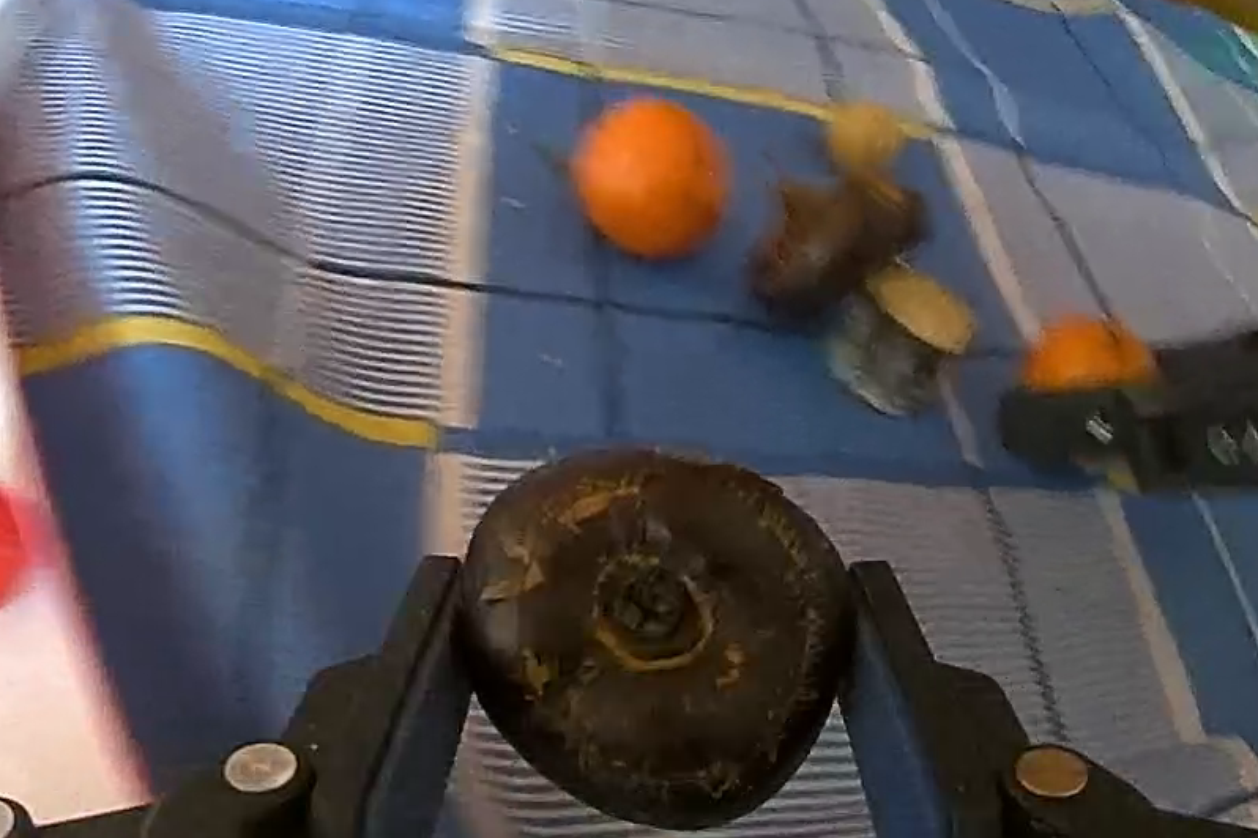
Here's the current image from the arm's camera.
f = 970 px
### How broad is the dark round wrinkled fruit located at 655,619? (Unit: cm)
Around 4.2 cm across.

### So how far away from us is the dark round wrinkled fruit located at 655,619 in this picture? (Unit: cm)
9.9 cm.

